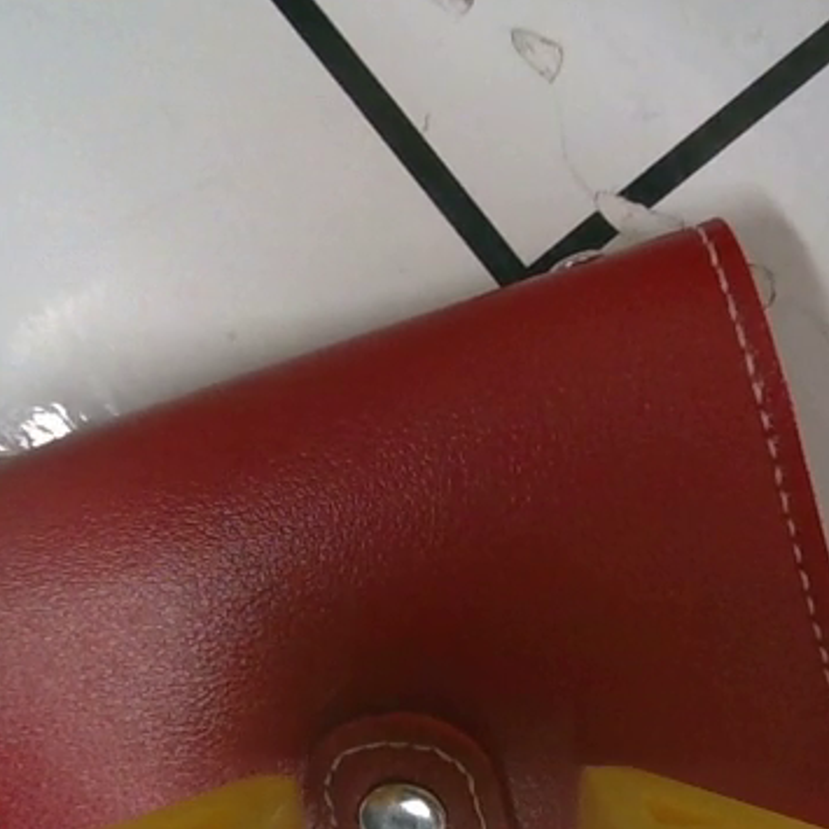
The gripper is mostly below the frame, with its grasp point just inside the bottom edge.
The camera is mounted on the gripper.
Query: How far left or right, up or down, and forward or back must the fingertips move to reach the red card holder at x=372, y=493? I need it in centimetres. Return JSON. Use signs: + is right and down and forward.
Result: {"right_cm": -0.7, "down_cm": -2.6, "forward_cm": 2.1}
